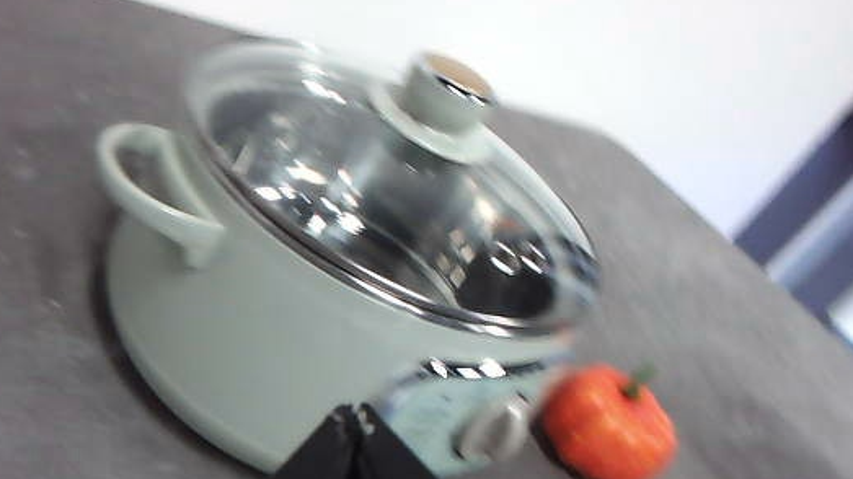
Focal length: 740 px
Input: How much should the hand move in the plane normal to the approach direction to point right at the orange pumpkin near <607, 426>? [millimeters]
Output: 159 mm right and 176 mm down
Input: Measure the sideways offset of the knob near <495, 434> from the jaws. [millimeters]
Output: 65 mm right
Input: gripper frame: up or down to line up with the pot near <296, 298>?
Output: Down
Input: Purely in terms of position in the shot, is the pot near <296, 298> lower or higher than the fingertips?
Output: Higher
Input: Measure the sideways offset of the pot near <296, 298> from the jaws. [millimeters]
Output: 23 mm left
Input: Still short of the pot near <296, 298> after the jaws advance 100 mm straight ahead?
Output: Yes
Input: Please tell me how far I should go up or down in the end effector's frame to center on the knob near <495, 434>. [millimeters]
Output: 112 mm down
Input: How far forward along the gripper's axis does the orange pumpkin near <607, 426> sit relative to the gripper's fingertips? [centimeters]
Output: 28.7 cm
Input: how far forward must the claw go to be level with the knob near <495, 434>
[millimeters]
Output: 175 mm
